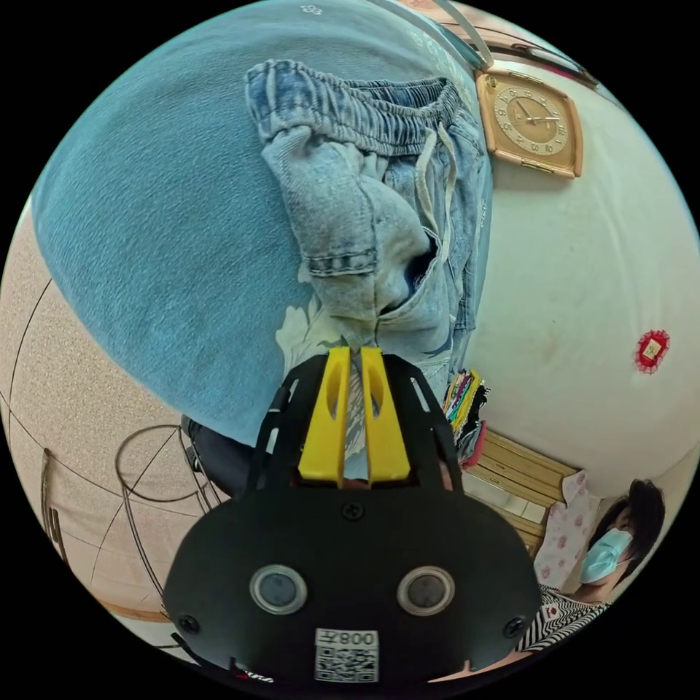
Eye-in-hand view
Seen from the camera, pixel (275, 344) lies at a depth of 13.7 cm.
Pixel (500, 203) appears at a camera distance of 59.3 cm.
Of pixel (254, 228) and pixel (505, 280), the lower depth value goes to pixel (254, 228).
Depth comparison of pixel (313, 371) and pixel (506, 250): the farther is pixel (506, 250).
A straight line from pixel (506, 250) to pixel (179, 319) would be 113.8 cm long.
